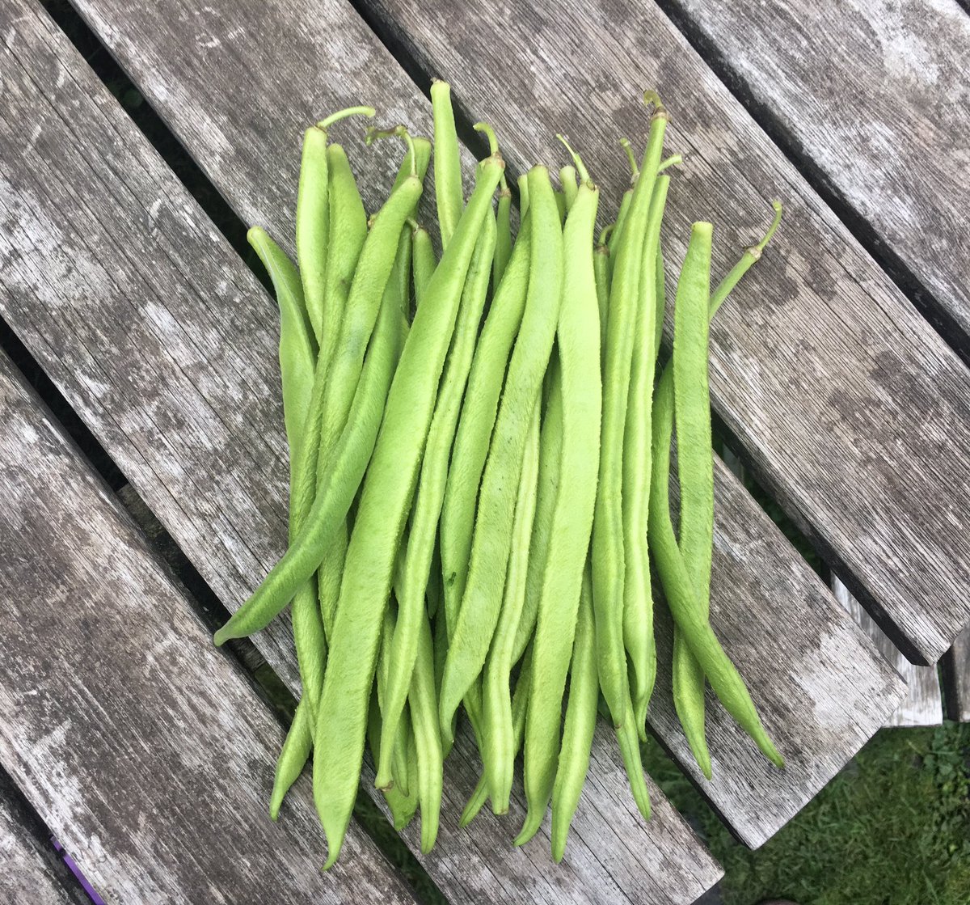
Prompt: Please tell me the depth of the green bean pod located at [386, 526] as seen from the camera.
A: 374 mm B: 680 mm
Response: A

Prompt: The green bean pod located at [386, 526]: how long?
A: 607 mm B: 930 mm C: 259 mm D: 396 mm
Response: C

